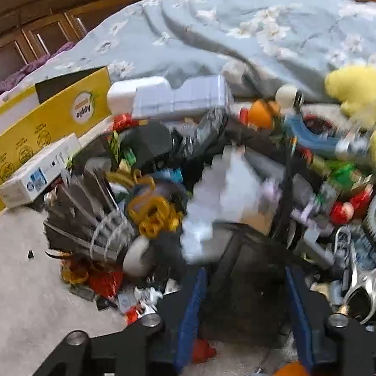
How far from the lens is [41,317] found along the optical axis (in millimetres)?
165

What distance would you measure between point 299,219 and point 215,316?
70mm

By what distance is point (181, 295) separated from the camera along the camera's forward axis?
94mm

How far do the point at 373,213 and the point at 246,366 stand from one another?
0.398ft

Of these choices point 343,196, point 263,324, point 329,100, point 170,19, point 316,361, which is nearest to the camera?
point 316,361

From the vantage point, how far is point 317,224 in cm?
13.6

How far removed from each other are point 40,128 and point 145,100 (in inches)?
7.55

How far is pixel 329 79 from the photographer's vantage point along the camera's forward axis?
0.971ft

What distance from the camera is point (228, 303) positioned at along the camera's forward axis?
117mm

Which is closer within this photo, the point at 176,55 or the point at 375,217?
the point at 375,217

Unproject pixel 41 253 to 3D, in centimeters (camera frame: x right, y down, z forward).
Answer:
(-14.8, 6.0, 21.9)

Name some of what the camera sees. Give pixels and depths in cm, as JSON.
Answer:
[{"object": "dark smoky plastic box", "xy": [246, 284], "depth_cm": 11.6}, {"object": "yellow plush", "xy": [356, 87], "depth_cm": 27.1}]

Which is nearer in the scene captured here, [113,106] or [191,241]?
[191,241]

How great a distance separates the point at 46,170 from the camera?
29.0 centimetres

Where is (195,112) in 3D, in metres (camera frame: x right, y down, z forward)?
(0.006, -0.081, 0.272)

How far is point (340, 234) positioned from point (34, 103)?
29.79 inches

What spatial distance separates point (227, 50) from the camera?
0.409 meters

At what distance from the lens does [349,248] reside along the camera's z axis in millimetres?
123
